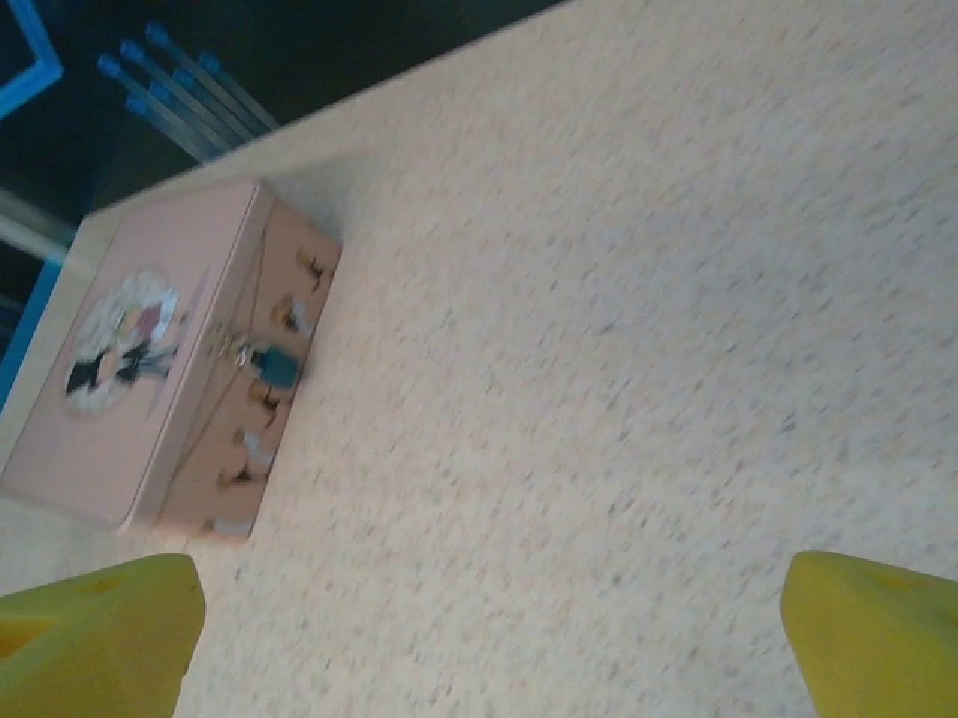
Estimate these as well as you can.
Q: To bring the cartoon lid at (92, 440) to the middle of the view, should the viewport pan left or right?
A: Left.
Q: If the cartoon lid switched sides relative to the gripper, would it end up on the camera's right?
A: Yes.
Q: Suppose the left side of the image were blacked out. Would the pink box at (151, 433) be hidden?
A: Yes.
